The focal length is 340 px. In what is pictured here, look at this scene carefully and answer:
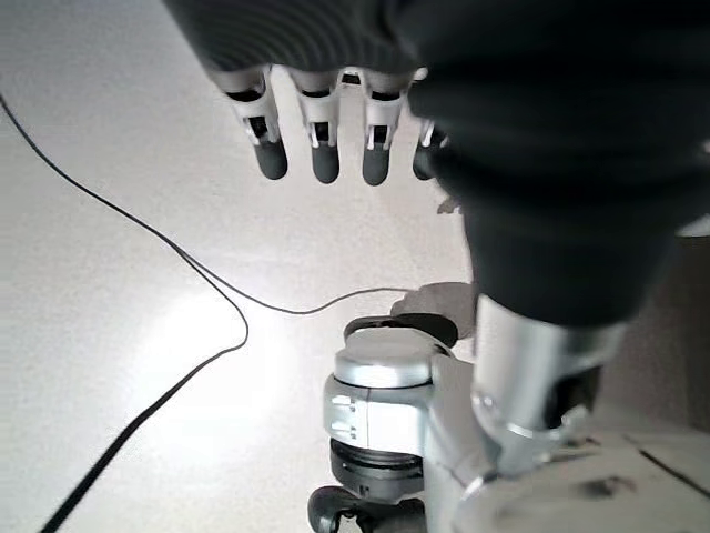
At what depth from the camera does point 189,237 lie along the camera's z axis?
658mm

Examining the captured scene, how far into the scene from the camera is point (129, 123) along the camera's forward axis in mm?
701

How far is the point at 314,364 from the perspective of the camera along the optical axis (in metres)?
0.60

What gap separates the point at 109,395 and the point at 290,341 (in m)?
0.33

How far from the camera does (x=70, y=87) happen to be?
2.354 ft

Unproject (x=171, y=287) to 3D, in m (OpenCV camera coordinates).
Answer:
(-0.335, -0.011, 0.641)

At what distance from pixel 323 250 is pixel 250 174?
8.41 inches

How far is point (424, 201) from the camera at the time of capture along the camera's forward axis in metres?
0.68

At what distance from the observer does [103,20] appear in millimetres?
743

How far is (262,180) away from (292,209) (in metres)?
0.09

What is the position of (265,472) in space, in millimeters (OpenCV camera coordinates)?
(-139, 293, 560)

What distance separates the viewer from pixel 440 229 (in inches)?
26.21

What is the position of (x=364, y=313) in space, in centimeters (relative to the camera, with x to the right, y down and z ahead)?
(2.6, 3.8, 63.5)

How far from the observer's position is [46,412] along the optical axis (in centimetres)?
59.5

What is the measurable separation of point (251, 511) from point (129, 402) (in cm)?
28.2

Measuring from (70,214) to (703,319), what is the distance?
1186mm

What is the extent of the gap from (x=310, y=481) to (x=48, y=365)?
519 mm

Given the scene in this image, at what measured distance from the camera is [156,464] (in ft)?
1.83
